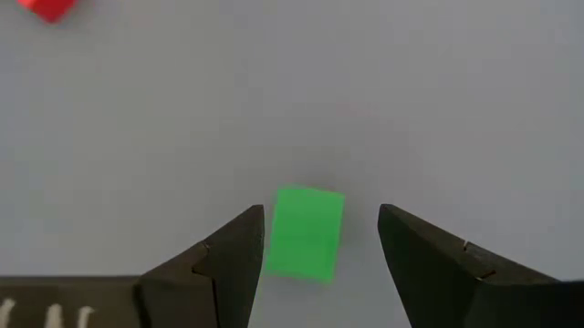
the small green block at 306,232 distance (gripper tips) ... 9 mm
